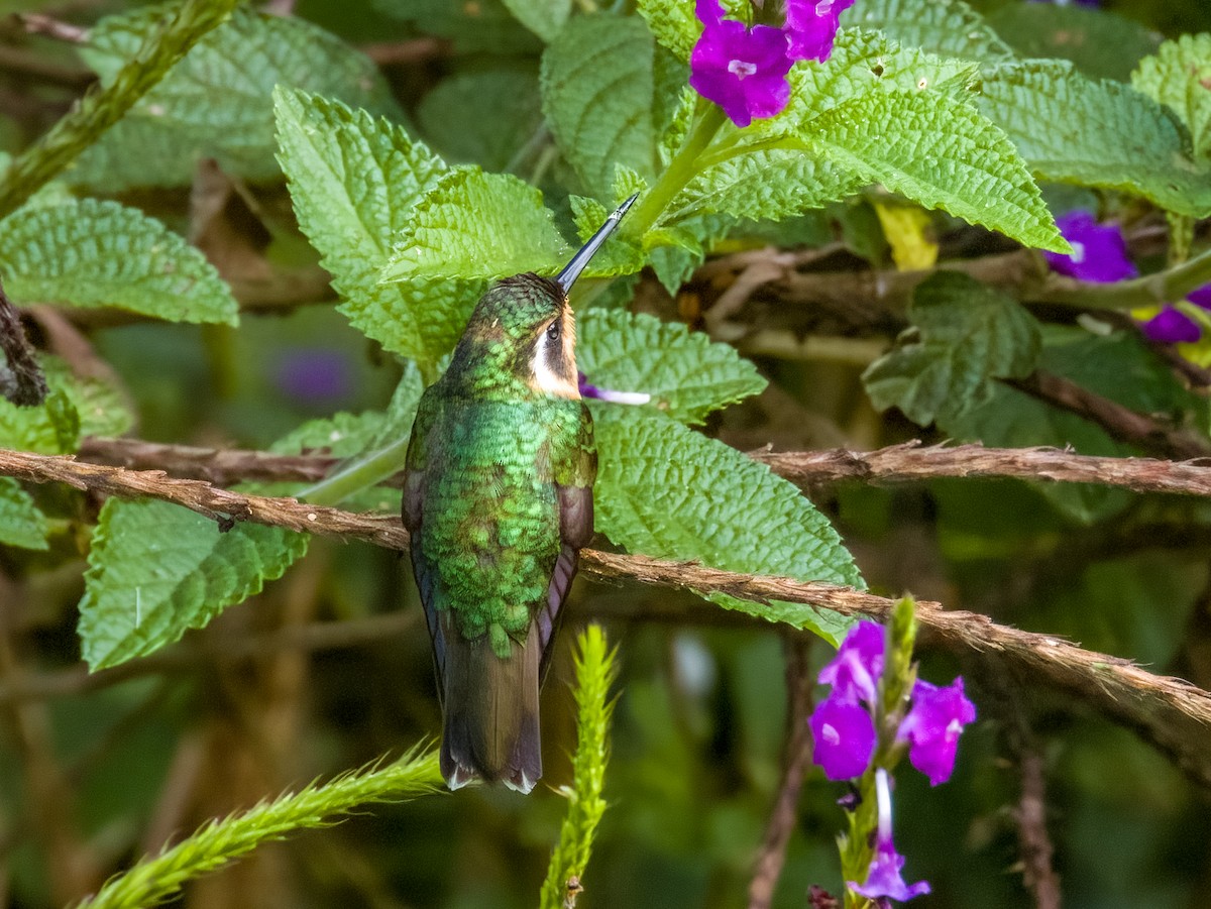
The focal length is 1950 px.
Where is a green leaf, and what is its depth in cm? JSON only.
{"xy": [364, 219], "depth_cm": 32.6}
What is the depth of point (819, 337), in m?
0.431
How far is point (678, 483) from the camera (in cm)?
32.6
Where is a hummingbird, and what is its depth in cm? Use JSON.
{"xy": [504, 516], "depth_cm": 33.0}
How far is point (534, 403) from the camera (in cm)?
33.8
